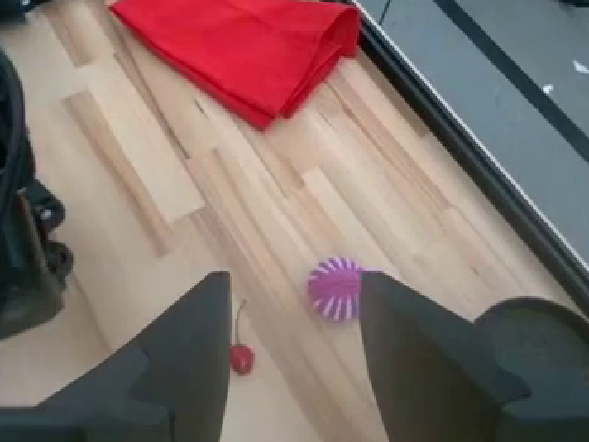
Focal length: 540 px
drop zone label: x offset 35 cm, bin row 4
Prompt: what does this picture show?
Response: it's a view past a dark gripper of a wooden surface with a red cloth, a small red cherry-like thing and a purple and white round object on it.

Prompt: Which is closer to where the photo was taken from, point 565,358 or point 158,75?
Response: point 565,358

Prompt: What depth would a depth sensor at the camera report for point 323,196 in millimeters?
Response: 532 millimeters

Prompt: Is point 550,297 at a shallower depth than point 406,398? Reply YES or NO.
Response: NO

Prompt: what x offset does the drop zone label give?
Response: 35 cm

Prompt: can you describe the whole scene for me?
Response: a dark two-fingered gripper is over a light wooden surface, with a small red cherry-like object on a stem and a purple and white striped round object near its fingers. a folded red cloth lies at the top, and a round dark item sits at the lower right. there's black equipment on the left, and a grey area past a dark edge on the right.

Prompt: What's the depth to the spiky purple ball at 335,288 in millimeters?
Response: 455 millimeters

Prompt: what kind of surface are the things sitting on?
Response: they're on a light wooden surface with a mix of paler and darker strips.

